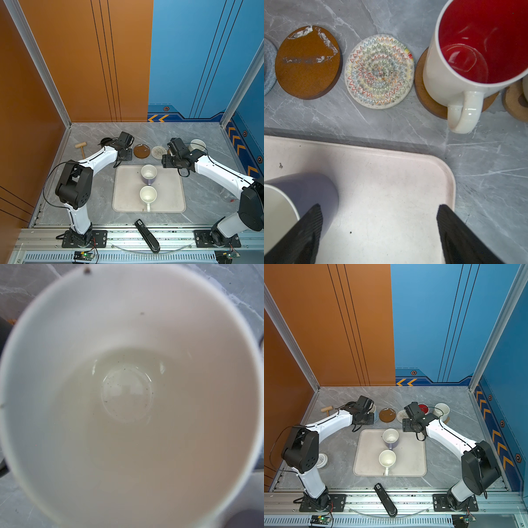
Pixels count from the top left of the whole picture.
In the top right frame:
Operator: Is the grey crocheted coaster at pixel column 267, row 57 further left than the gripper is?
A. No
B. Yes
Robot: B.
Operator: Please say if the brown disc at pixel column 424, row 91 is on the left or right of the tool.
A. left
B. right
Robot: B.
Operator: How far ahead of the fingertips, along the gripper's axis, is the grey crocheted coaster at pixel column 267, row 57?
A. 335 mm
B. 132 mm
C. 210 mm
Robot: C.
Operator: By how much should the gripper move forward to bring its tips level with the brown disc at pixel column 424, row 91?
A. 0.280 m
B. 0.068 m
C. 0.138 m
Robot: C.
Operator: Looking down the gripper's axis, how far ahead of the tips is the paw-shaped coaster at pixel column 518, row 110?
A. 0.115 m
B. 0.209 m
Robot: A.
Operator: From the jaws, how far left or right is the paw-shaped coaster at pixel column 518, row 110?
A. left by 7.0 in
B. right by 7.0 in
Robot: B.
